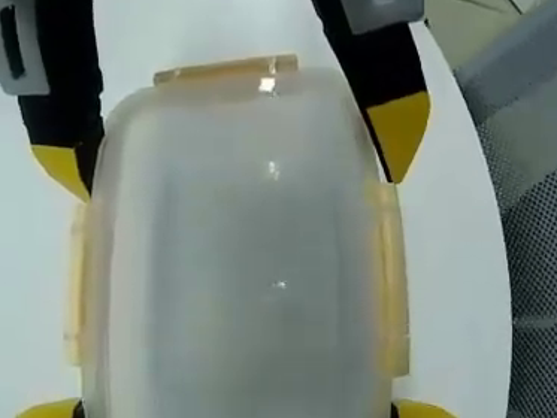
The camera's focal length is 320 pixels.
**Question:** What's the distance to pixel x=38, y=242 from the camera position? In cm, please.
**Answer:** Roughly 18 cm.

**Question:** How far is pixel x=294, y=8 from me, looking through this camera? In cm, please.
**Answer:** Roughly 25 cm.

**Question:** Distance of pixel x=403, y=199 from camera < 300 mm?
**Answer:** Yes.

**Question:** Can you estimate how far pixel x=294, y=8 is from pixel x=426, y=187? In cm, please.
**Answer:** Roughly 19 cm.

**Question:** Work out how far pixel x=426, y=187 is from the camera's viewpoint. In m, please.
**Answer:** Roughly 0.18 m.

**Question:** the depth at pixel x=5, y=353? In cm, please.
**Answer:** Roughly 15 cm.

